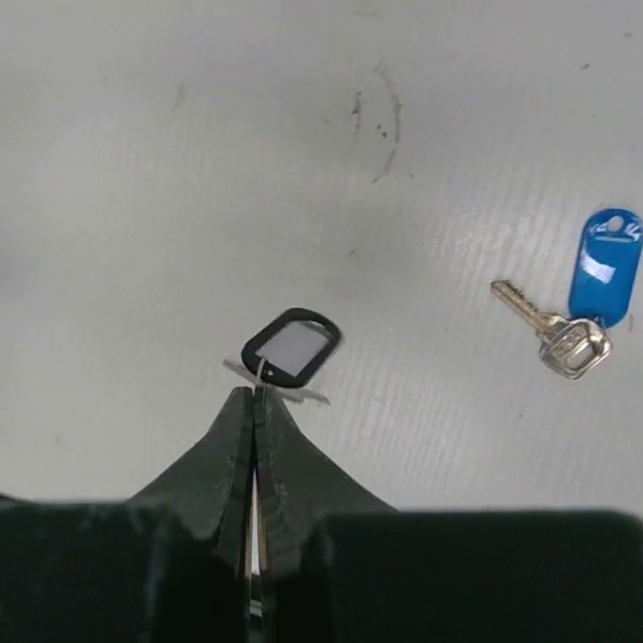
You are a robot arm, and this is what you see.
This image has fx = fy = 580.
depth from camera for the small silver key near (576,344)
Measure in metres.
0.237 metres.
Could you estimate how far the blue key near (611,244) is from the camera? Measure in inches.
8.9 inches.
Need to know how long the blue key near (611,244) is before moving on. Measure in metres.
0.044 metres.
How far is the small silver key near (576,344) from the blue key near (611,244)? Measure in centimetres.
4.2 centimetres.
